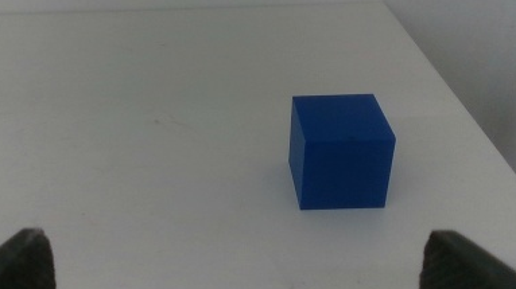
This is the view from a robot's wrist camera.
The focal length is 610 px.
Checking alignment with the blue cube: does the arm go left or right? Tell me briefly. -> From what I can see, right.
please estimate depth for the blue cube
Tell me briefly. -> Approximately 340 mm.
